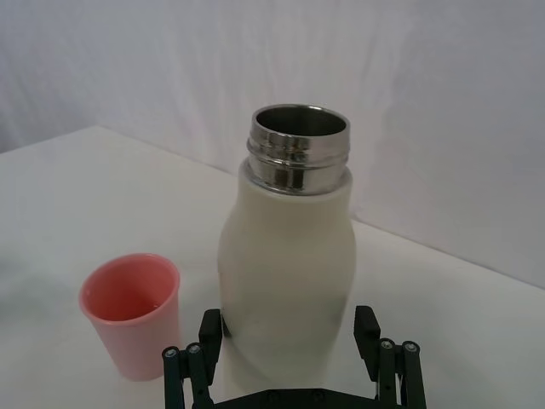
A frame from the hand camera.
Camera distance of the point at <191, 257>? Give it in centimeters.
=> approximately 39.0 cm
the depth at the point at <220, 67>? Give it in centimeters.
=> approximately 46.5 cm
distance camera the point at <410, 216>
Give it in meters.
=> approximately 0.423 m
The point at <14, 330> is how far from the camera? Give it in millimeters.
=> approximately 298 mm
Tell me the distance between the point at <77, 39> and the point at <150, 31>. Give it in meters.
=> approximately 0.193 m
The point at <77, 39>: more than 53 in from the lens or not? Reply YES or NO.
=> NO
